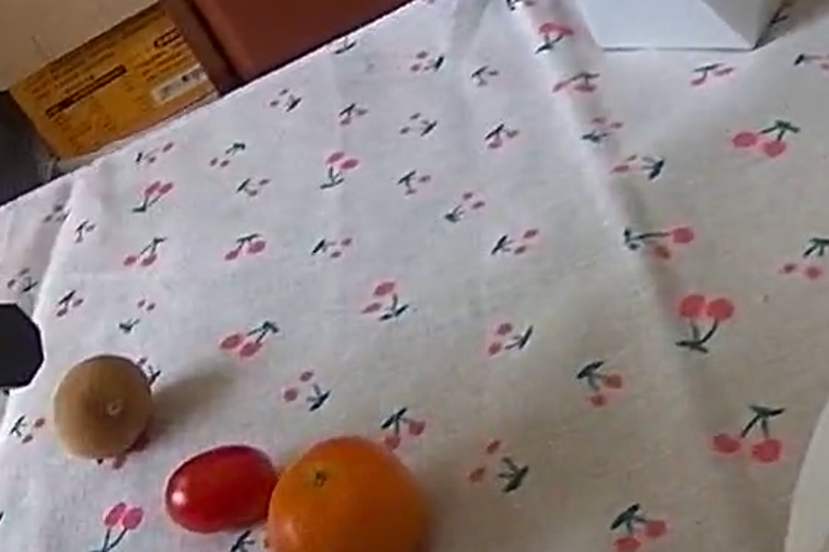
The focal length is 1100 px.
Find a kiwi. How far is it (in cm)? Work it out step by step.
Position in the image: (108, 395)
Opposite edges: (102, 356), (102, 458)
Span in pixels = 458 - 356 = 102 px
Real span ≈ 2.7 cm
Depth = focal length × real span / span in pixels = 1100 × 2.7 / 102 = 29.1 cm
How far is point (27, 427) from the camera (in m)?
0.318
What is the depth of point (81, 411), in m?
0.281
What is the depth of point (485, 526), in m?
0.226
